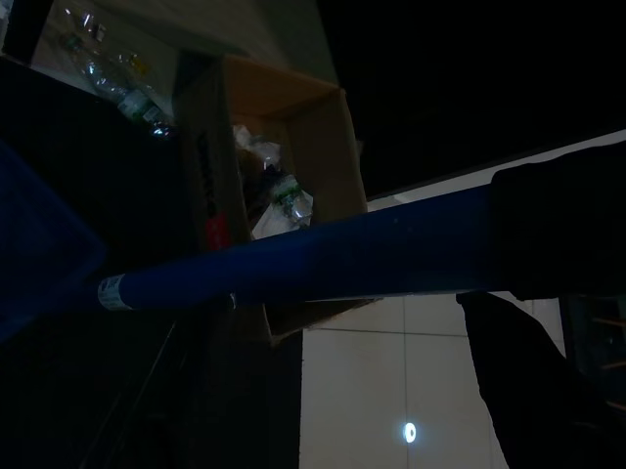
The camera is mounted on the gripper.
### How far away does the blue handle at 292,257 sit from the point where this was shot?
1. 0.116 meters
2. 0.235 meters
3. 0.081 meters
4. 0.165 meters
1

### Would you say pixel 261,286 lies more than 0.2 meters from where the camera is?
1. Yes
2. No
2

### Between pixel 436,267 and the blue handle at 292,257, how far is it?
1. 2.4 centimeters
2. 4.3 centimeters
2

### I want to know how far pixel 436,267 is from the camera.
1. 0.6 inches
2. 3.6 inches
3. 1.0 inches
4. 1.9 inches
2

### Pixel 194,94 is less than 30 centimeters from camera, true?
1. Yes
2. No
2

